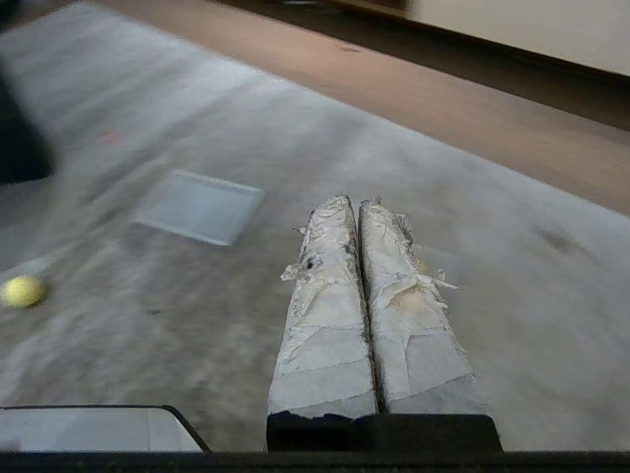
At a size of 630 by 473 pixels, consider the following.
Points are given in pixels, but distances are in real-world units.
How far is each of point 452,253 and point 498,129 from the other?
0.465 meters

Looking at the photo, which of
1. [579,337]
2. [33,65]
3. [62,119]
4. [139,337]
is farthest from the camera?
[33,65]

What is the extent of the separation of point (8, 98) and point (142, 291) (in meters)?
0.589

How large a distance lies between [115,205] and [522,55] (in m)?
1.297

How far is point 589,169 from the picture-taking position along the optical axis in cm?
103.1

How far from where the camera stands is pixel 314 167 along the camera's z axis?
1120 millimetres

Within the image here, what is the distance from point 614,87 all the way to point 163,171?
1.322 metres

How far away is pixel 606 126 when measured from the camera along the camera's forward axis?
3.699ft

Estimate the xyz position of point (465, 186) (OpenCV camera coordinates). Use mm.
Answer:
(364, -119, 1029)

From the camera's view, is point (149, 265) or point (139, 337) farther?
point (149, 265)

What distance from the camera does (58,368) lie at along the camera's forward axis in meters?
0.820

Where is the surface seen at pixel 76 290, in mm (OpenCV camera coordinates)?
(-526, 120, 935)

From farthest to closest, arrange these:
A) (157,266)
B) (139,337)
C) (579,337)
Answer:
(157,266) > (139,337) > (579,337)

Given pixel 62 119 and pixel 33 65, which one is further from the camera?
pixel 33 65

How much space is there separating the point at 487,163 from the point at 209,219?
0.709 m

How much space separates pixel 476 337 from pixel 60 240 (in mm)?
971

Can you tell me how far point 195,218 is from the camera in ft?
3.414

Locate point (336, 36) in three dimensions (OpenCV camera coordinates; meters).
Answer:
(0.077, -0.739, 1.576)

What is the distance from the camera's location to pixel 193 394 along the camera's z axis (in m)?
0.766

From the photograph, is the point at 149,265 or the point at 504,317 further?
the point at 149,265

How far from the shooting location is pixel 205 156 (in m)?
1.188

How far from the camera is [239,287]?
90.2cm

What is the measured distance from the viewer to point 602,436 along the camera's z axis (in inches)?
26.01
